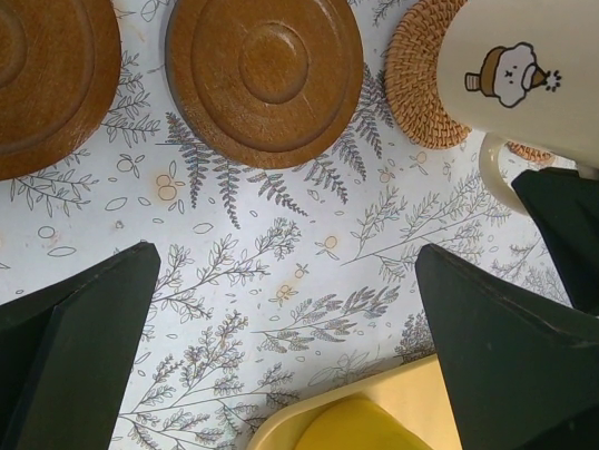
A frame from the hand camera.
1. From the wrist camera's view, which side of the glossy yellow ceramic mug faces away from the gripper: left or right?
right
2. With the gripper at the image centre, which of its sides is more likely to bump the glossy yellow ceramic mug, left or right?
right
